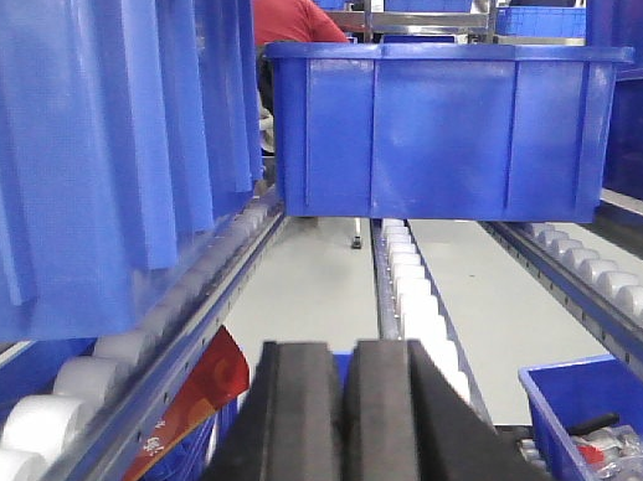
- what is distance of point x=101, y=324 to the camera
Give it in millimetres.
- 247 millimetres.
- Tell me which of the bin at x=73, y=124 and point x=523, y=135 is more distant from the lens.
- Point x=523, y=135.
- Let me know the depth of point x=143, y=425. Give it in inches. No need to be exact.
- 11 inches.
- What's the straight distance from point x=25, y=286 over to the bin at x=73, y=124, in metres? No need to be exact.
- 0.06 metres.
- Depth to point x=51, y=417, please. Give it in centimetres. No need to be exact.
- 25 centimetres.
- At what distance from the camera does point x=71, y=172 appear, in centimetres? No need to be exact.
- 23 centimetres.
